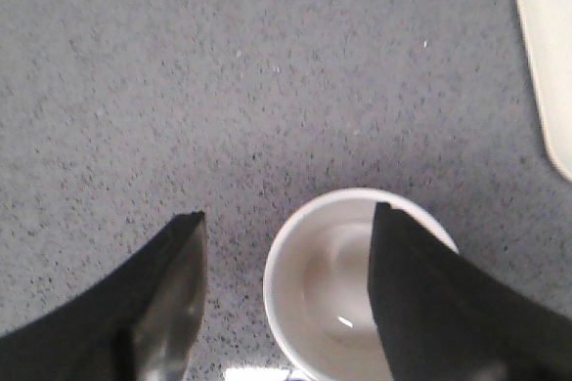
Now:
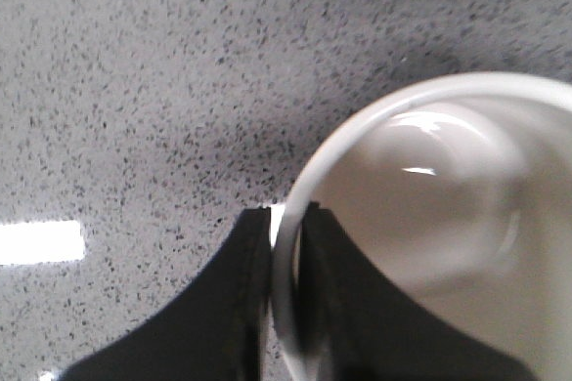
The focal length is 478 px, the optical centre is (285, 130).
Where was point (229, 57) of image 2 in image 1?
[266, 192]
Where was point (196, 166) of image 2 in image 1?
[236, 261]
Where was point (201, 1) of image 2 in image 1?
[253, 158]
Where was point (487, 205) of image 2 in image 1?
hidden
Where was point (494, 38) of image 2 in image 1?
[424, 198]
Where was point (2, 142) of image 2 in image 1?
[104, 234]
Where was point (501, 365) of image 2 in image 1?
on the gripper
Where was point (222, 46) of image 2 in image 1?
[263, 185]
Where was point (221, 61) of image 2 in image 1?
[261, 194]
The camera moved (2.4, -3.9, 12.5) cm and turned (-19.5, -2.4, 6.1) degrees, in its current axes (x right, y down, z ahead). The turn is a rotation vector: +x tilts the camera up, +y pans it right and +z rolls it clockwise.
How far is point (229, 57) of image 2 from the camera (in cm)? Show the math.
Match in image 1: (266, 192)
Lens distortion: small
Corrected for the turn = (266, 192) rotated by (19.5, 2.4, -6.1) degrees = (284, 28)
Parallax in x = 284 - 229 = 55 px
Pixels from centre = 284 - 285 = -1 px
Depth = (focal length · move right - pixels from centre · move ahead) / parallax = (478 · 2.4 - (-1) · 12.5) / 55 = (1147.2 - (-12.5)) / 55 = 1159.7 / 55 = 21.1 cm
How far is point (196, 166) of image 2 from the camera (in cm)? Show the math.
Match in image 1: (236, 261)
Lens distortion: small
Corrected for the turn = (236, 261) rotated by (19.5, 2.4, -6.1) degrees = (263, 98)
Parallax in y = 98 - 166 = -68 px
Pixels from centre = 98 - 130 = -32 px
Depth = (focal length · move down - pixels from centre · move ahead) / parallax = (478 · (-3.9) - (-32) · 12.5) / (-68) = (-1864.2 - (-400)) / (-68) = -1464.2 / (-68) = 21.5 cm
